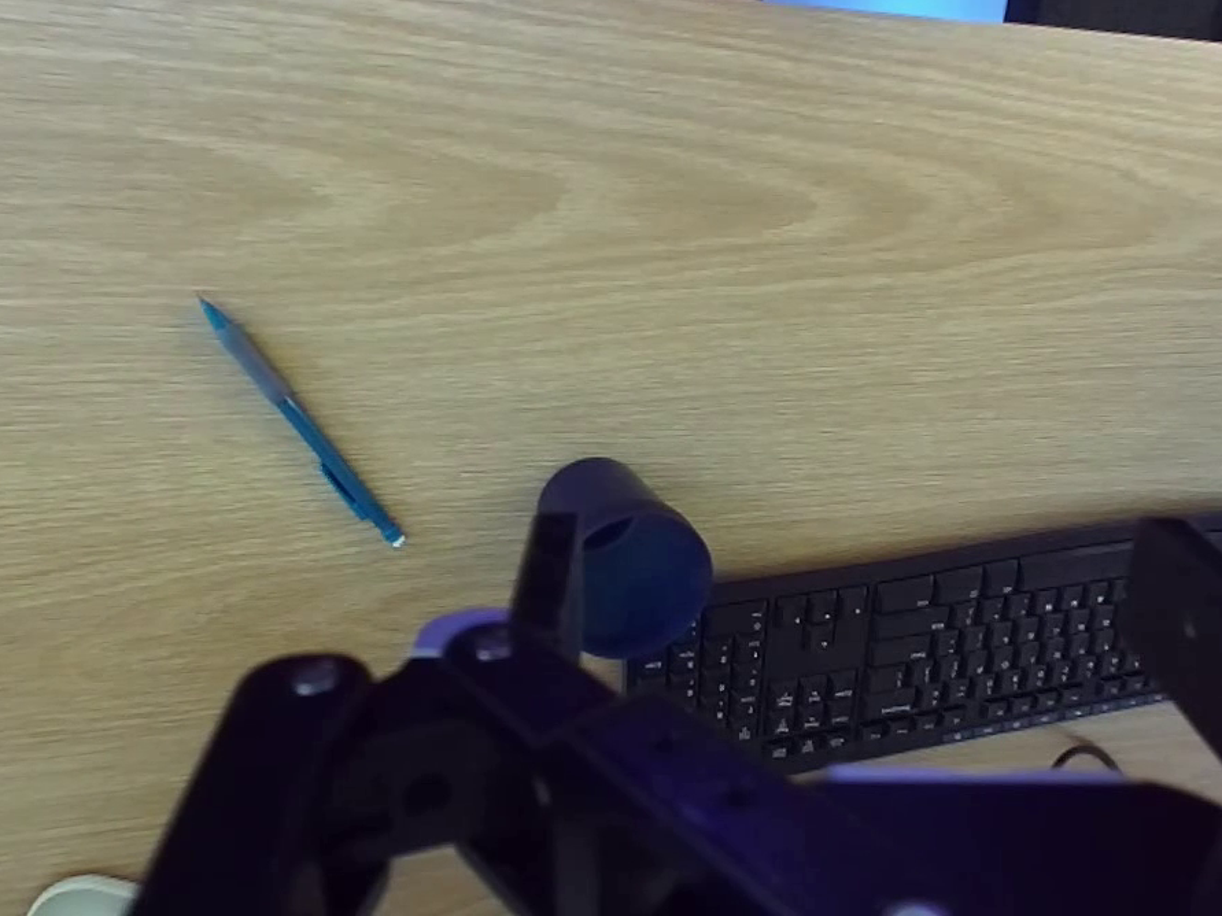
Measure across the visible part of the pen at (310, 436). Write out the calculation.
Actual span ≈ 14.4 cm
Opposite edges: (201, 296), (397, 547)
Apparent span = √((397 - 201)² + (547 - 296)²) = 318 px
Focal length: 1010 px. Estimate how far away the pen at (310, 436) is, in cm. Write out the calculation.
Depth = focal length · actual span / apparent span = 1010 · 14.4 / 318 = 45.7 cm
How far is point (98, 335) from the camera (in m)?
0.42
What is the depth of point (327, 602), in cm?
49.5
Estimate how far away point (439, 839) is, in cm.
11.6
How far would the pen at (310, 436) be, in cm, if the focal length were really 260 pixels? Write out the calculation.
Depth = focal length · actual span / apparent span = 260 · 14.4 / 318 = 11.8 cm
